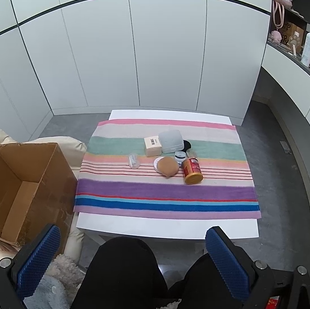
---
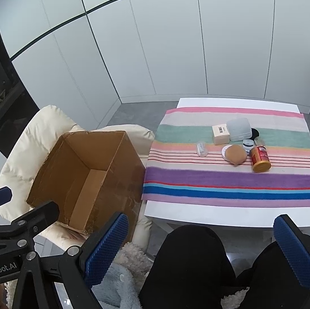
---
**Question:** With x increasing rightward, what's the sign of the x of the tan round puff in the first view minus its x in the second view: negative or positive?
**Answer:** negative

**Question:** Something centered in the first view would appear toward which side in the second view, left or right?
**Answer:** right

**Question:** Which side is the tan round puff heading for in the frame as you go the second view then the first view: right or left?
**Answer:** left

